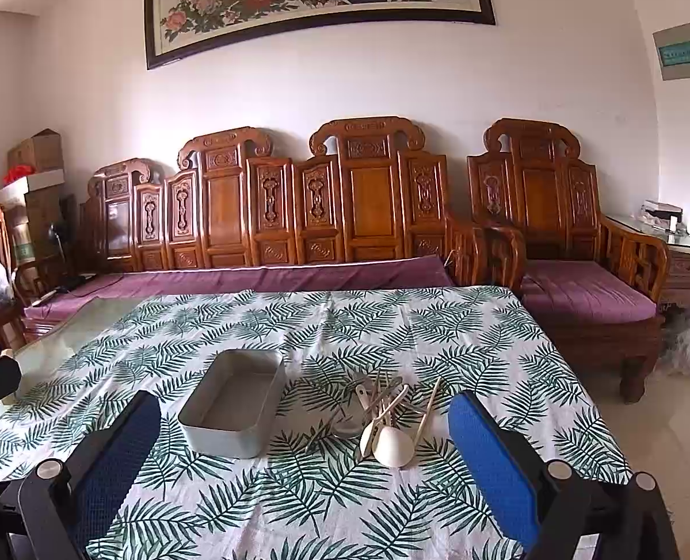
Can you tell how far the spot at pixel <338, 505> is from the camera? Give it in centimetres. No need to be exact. 36 cm.
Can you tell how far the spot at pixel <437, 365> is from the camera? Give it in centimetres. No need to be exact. 62 cm.
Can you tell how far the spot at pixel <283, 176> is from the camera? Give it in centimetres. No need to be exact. 160 cm.
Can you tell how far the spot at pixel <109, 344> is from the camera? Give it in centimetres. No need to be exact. 74 cm.
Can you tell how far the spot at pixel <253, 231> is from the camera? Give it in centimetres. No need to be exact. 164 cm.
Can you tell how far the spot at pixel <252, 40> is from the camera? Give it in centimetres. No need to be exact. 143 cm.
